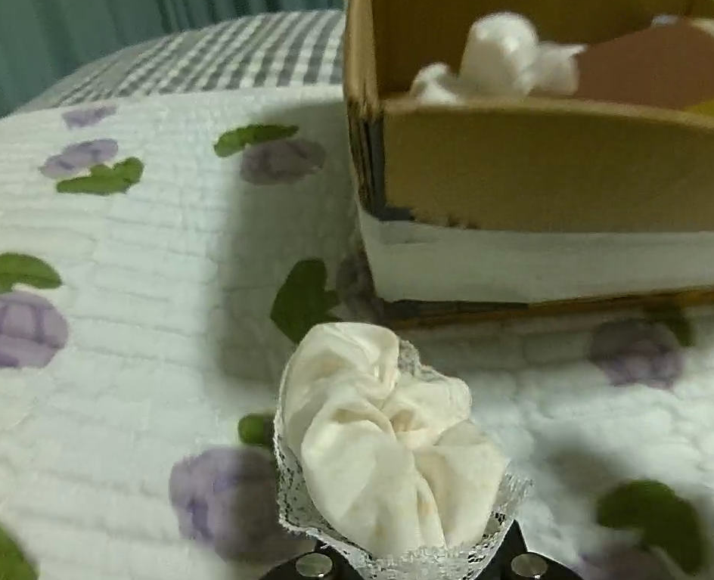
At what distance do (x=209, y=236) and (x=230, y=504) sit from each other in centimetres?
12.4

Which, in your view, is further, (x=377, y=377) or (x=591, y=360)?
(x=591, y=360)

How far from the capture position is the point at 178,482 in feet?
0.449

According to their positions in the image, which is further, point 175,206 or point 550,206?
point 175,206

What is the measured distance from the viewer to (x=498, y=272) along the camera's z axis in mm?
152

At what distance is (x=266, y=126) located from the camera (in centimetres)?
27.0

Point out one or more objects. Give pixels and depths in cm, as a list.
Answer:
- cardboard box (572, 175): 11.5 cm

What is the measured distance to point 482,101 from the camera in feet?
0.335

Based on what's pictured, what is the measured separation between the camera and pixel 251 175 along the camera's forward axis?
9.54 inches

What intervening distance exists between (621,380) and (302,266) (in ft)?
0.486

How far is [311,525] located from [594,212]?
4.54 inches

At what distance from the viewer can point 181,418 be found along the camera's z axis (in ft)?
0.505

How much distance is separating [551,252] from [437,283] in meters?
0.040

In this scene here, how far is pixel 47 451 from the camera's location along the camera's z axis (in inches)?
4.93

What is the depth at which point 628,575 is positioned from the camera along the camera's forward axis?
0.116m

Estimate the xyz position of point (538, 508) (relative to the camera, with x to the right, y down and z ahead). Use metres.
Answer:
(0.063, 0.076, 0.141)

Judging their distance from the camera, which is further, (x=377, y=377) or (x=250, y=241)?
(x=250, y=241)

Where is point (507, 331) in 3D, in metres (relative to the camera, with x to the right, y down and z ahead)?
(0.064, 0.017, 0.191)
